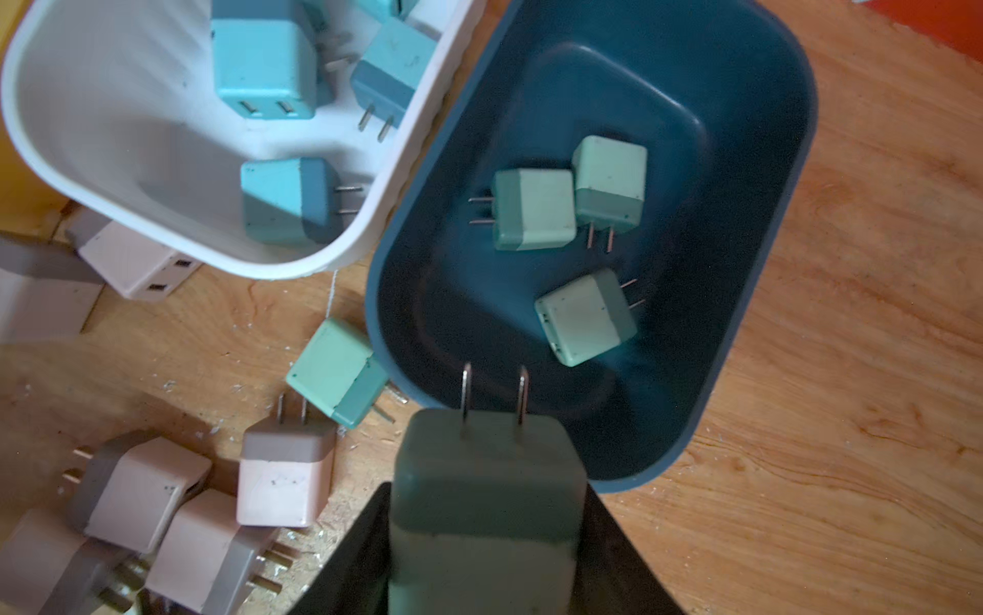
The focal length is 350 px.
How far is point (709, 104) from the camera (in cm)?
22.6
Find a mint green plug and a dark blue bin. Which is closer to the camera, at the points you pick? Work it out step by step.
Mint green plug: at (585, 314), depth ~ 19.6 cm
Dark blue bin: at (687, 78), depth ~ 22.2 cm
Compare the depths: 19.6 < 22.2
Closer: mint green plug
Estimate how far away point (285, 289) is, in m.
0.21
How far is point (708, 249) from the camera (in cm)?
20.3
